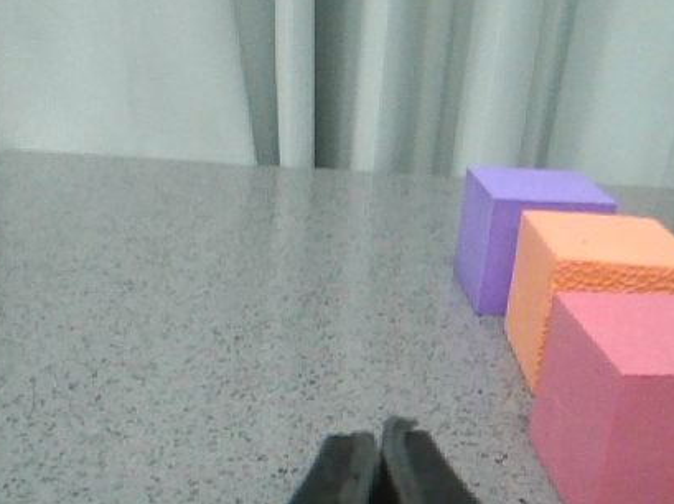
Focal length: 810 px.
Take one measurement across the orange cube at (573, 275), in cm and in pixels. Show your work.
Real size ≈ 7.7 cm
Opposite edges: (507, 314), (661, 225)
Size in pixels = √((661 - 507)² + (314 - 225)²) = 178 px
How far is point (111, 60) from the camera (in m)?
0.60
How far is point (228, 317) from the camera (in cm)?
37.5
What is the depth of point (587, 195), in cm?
39.4
